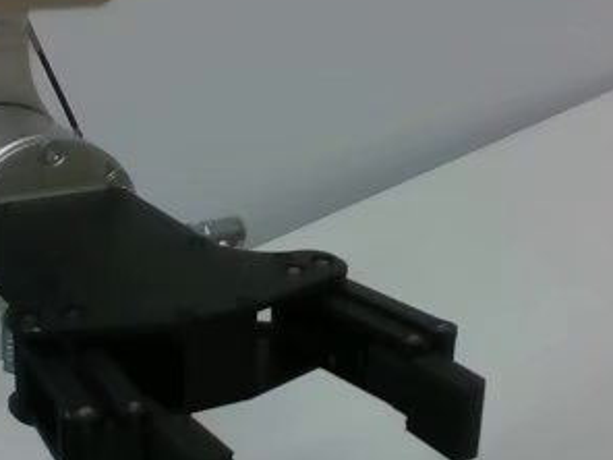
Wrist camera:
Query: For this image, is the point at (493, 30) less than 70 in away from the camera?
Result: yes
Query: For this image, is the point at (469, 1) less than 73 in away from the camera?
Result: yes
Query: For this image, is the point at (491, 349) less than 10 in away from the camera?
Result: no
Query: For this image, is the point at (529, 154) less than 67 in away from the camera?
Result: yes
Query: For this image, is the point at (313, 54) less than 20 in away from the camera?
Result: no
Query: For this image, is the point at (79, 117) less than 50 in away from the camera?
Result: yes
